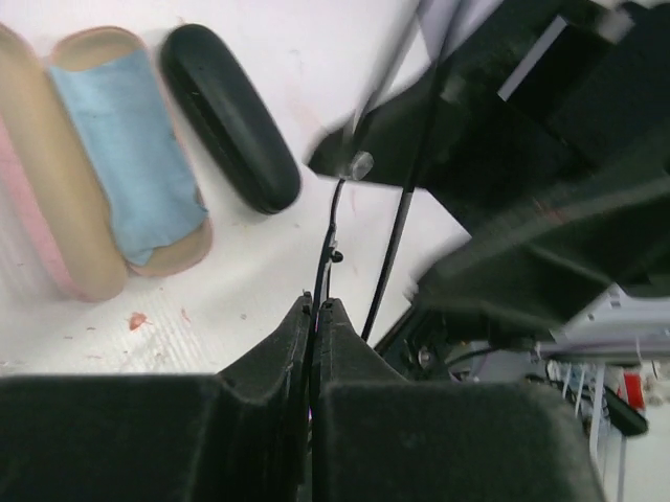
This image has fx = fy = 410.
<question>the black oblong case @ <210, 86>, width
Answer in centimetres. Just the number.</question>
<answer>6</answer>
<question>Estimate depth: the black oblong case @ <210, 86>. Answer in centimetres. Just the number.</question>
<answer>30</answer>
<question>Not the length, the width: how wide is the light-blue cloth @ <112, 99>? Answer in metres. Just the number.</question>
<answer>0.05</answer>
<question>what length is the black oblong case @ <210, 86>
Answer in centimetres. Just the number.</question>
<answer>16</answer>
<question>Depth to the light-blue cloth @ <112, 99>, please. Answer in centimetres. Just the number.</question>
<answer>27</answer>
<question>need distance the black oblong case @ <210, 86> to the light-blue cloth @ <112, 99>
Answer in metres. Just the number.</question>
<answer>0.07</answer>
